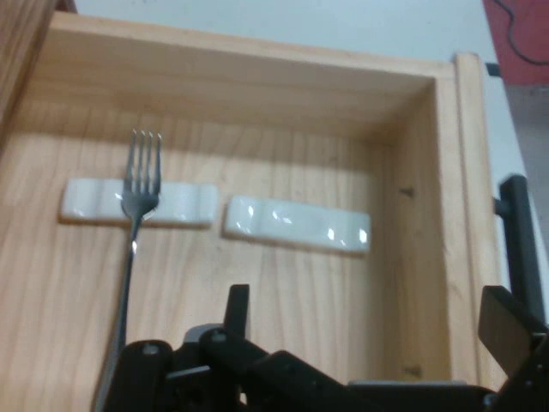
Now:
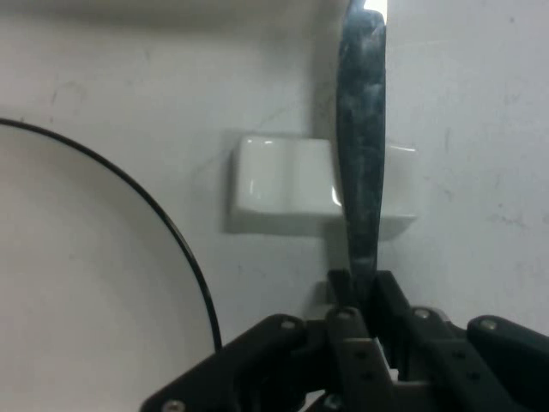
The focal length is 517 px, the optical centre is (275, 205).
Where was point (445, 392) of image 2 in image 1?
on the gripper
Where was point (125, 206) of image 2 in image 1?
out of view
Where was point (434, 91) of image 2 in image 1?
out of view
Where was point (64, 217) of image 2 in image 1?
out of view
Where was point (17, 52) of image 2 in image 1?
out of view
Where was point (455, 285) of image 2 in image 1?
out of view
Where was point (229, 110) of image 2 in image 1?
out of view
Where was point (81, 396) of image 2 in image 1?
out of view
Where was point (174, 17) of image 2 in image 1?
out of view
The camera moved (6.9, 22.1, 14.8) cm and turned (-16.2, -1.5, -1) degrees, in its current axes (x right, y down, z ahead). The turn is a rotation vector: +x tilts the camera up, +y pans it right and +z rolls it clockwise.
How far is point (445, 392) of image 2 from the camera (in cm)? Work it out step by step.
In image 1: it moves with the camera, so can't triangulate
Estimated depth: about 10.1 cm
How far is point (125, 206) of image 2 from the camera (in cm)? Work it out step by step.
In image 1: out of view, so can't triangulate
Estimated depth: about 21.5 cm
